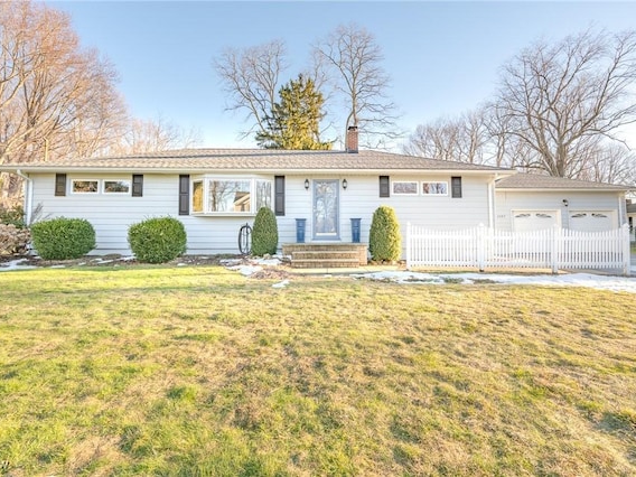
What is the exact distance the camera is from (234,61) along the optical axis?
24.2 meters

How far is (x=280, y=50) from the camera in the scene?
24.3m

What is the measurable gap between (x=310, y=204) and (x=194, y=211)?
12.4 ft

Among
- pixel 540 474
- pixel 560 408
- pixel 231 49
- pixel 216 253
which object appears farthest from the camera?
pixel 231 49

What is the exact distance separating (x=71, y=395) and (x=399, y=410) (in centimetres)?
213

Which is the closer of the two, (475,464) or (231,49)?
(475,464)

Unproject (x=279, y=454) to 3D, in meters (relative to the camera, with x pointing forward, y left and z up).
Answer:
(1.59, 0.20, -1.09)

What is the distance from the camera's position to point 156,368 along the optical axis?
7.88ft

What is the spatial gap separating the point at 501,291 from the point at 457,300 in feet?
3.97

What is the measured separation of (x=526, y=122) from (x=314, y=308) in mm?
27181

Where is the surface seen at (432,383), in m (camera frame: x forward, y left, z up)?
(2.32, -0.82, -1.05)

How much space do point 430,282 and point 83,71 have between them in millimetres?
24498

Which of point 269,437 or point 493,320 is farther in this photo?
point 493,320

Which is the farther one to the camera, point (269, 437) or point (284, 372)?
point (284, 372)

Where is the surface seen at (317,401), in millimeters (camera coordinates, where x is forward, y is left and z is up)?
(2064, 9, -1062)

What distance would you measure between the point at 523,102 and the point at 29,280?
29539mm

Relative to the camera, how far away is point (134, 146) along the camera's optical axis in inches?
973

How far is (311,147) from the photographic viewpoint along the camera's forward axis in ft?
69.9

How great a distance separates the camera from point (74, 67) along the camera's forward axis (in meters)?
19.0

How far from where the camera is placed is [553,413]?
202 cm

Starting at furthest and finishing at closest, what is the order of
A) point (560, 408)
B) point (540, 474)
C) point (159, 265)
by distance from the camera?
point (159, 265)
point (560, 408)
point (540, 474)

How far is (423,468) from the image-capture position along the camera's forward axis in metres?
1.53

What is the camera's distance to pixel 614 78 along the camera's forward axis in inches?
843
